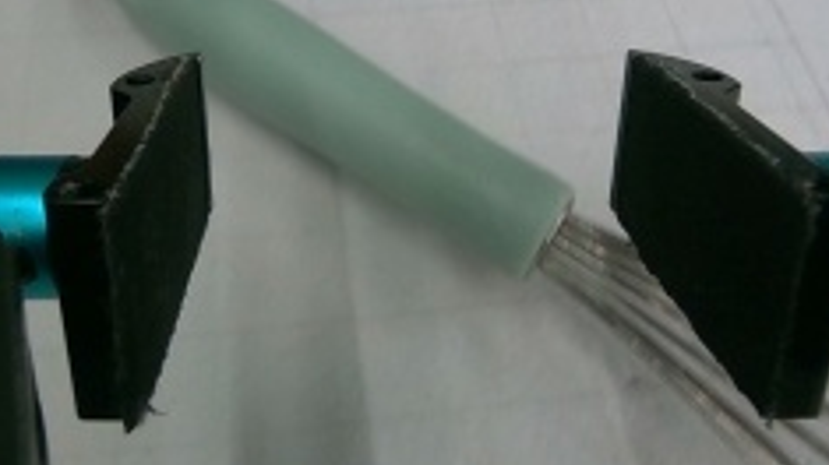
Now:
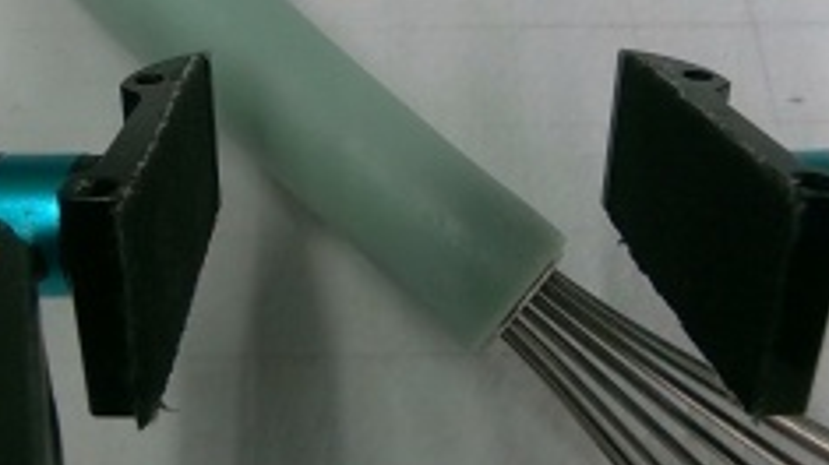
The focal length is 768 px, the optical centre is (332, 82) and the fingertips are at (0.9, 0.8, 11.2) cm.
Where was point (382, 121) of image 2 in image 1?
[431, 124]
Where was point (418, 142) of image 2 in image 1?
[455, 131]
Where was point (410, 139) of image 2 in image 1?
[450, 130]
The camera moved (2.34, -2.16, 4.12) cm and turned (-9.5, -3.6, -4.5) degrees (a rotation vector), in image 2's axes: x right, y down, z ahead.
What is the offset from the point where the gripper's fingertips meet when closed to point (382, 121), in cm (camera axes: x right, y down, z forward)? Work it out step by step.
In image 1: (431, 124)
Lens distortion: small
With the camera's turn undone = (431, 124) rotated by (9.5, 3.6, 4.5) degrees = (482, 6)
Shift in y = 6 - 121 = -115 px
Pixels from centre = 6 - 82 = -76 px
Depth = (focal length * move down - pixels from centre * move ahead) / shift = (768 * (-2.16) - (-76) * 4.12) / (-115) = (-1658.88 - (-313.12)) / (-115) = -1345.76 / (-115) = 11.7 cm
Right of the camera = (x - centre x) * depth / focal length = (382 - 332) * 11.7 / 768 = 0.8 cm
Down from the camera = (y - centre y) * depth / focal length = (121 - 82) * 11.7 / 768 = 0.6 cm
From the fingertips = (right, down, depth) - fingertips = (0.8, 0.6, 11.7) - (0.9, 0.8, 11.2) = (-0.1, -0.2, 0.5) cm
Between the fingers? maybe
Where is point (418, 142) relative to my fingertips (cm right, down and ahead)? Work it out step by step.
In image 1: (455, 131)
Lens distortion: small
With the camera's turn undone = (455, 131) rotated by (9.5, 3.6, 4.5) degrees = (506, 15)
Shift in y = 15 - 142 = -127 px
Pixels from centre = 15 - 82 = -67 px
Depth = (focal length * move down - pixels from centre * move ahead) / shift = (768 * (-2.16) - (-67) * 4.12) / (-127) = (-1658.88 - (-276.04)) / (-127) = -1382.84 / (-127) = 10.9 cm
Right of the camera = (x - centre x) * depth / focal length = (418 - 332) * 10.9 / 768 = 1.2 cm
Down from the camera = (y - centre y) * depth / focal length = (142 - 82) * 10.9 / 768 = 0.9 cm
From the fingertips = (right, down, depth) - fingertips = (1.2, 0.9, 10.9) - (0.9, 0.8, 11.2) = (0.3, 0.1, -0.3) cm
Between the fingers? yes
